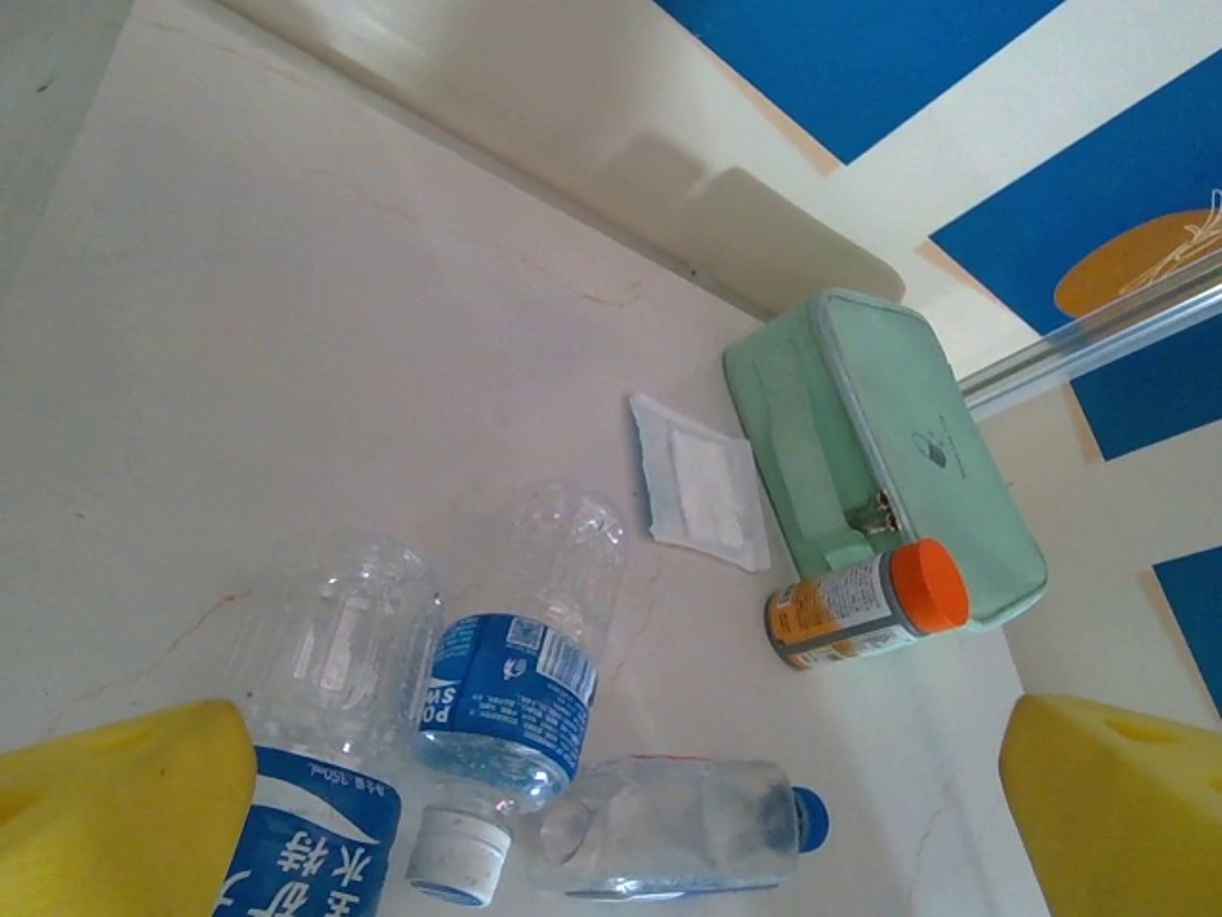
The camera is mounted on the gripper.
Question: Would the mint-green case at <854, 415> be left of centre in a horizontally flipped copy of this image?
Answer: yes

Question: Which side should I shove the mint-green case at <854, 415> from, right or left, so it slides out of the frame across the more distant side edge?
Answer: right

